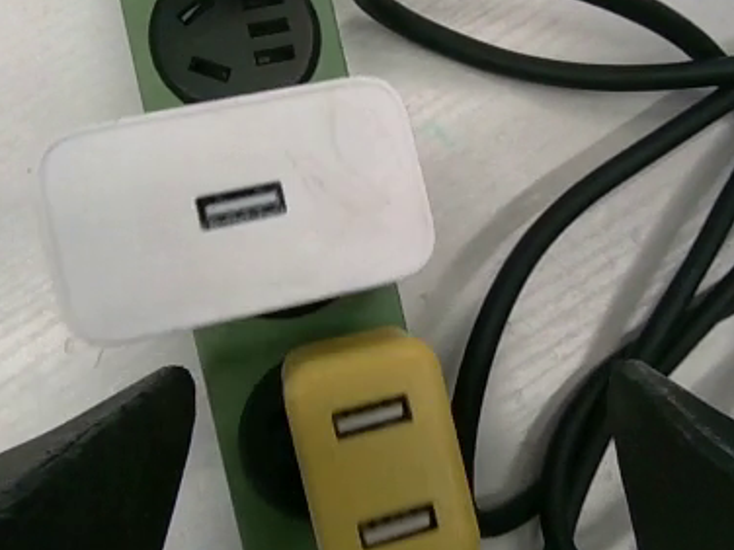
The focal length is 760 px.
The white charger is roughly 3 cm across.
The real-world length of the white charger comes to approximately 5 cm.
The 3D distance between the yellow USB plug seen at (x=366, y=394) and the white charger seen at (x=196, y=215) comes to 4 cm.
The camera is separated from the white charger by 11 cm.
